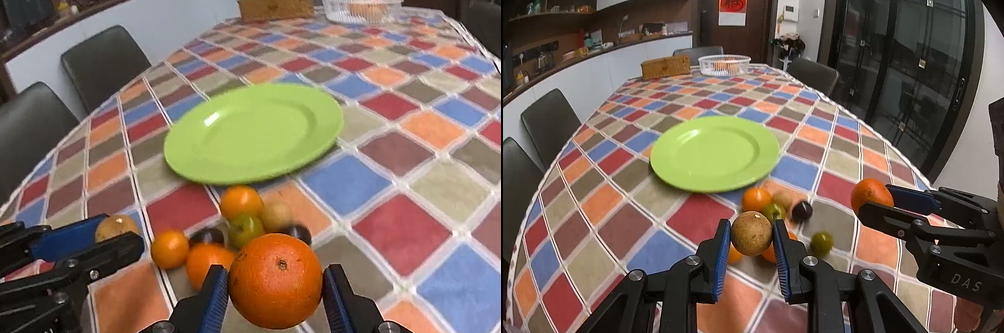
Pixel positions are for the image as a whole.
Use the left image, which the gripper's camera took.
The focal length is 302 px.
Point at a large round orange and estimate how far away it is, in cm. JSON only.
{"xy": [276, 282], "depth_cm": 10.9}
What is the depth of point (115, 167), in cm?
38.0
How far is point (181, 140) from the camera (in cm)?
36.6
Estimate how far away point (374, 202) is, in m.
0.262
